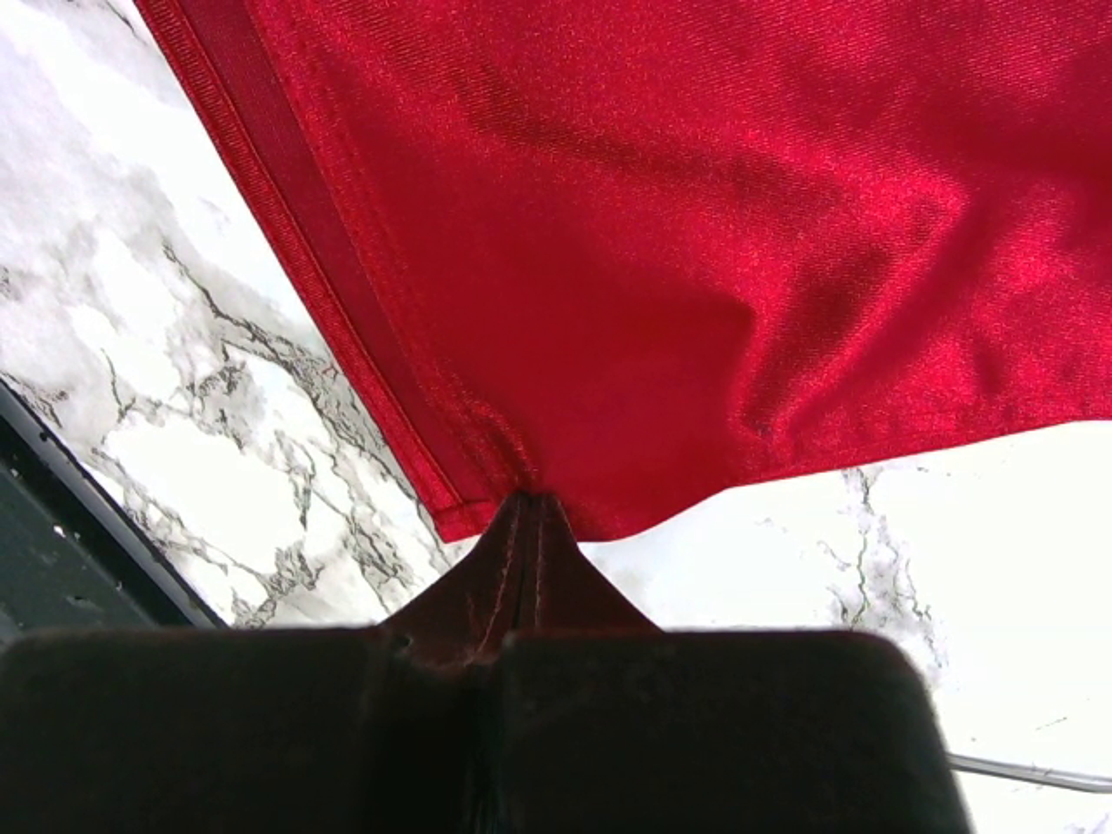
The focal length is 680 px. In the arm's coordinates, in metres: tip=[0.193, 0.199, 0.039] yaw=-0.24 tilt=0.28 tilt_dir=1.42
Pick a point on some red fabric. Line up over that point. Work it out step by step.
Red fabric: pixel (631, 259)
Going straight down, the gripper lands at: (537, 453)
Offset right in the image ~ 0.021 m
Offset up in the image ~ 0.048 m
Image right, in the arm's axes = (cos(yaw), sin(yaw)) = (cos(-0.24), sin(-0.24)) = (0.971, -0.238)
Image up, in the arm's axes = (-sin(yaw), cos(yaw)) = (0.238, 0.971)
Move = offset right * image right + offset up * image up = 0.021 * (0.971, -0.238) + 0.048 * (0.238, 0.971) = (0.032, 0.042) m
Target = tip + move = (0.193, 0.199) + (0.032, 0.042) = (0.225, 0.241) m
Length of the move = sqrt(0.032**2 + 0.042**2) = 0.053 m
Already lined up (within 0.02 m)? 0.053 >= 0.02, so no
